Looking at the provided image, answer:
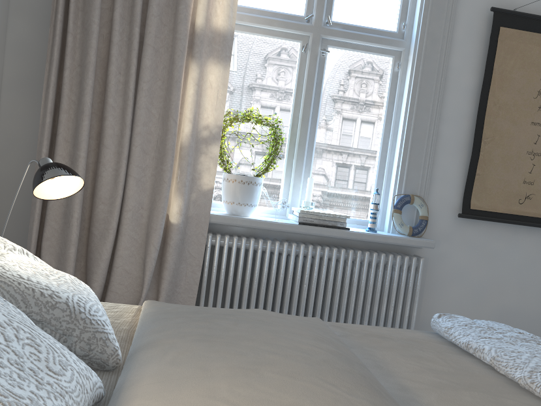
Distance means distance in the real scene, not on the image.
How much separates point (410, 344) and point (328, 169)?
1728 mm

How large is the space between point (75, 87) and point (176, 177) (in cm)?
62

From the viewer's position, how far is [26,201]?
2.94 meters

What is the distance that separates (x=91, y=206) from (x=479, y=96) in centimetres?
213

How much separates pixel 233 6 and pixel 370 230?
131 centimetres

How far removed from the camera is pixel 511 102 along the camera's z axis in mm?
3161

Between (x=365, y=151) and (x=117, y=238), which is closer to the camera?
(x=117, y=238)

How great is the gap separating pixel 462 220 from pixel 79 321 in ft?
8.28

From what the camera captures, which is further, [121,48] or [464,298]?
[464,298]

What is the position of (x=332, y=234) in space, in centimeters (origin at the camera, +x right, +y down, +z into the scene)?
(32, 16, 294)

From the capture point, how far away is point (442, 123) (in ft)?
10.4

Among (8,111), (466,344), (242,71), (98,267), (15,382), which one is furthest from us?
(242,71)

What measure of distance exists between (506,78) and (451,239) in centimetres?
92

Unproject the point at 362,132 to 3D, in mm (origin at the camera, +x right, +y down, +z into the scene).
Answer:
(514, -391, 3243)

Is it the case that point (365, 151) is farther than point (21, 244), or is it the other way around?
point (365, 151)

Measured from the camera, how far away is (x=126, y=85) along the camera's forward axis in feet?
8.93

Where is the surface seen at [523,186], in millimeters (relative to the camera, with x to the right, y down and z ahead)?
(1406, -92, 3206)

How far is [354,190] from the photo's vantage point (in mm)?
3256

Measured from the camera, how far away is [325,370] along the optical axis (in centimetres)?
108

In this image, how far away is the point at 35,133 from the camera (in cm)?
293

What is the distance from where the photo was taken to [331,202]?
10.6ft

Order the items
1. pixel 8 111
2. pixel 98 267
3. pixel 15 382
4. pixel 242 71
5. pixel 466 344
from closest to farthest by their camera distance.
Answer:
pixel 15 382
pixel 466 344
pixel 98 267
pixel 8 111
pixel 242 71

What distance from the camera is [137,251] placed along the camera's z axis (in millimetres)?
2747
